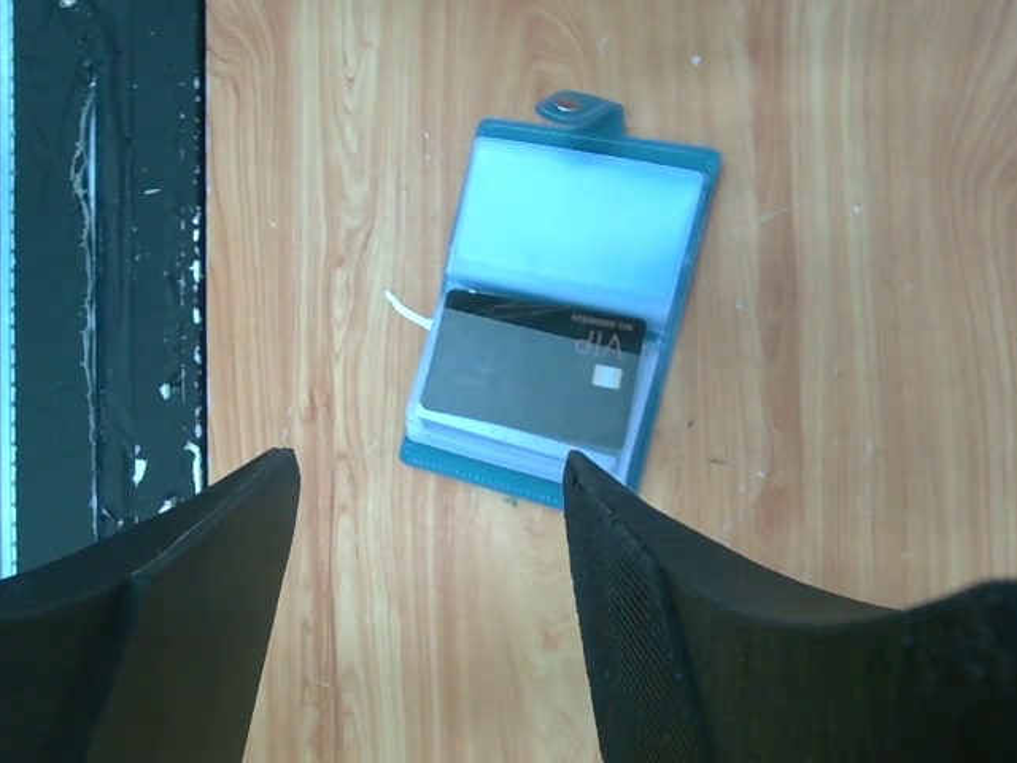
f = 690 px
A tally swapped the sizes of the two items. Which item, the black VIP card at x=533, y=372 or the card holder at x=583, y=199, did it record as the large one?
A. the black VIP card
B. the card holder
A. the black VIP card
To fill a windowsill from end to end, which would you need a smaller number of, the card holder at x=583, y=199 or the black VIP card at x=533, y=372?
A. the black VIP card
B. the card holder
B. the card holder
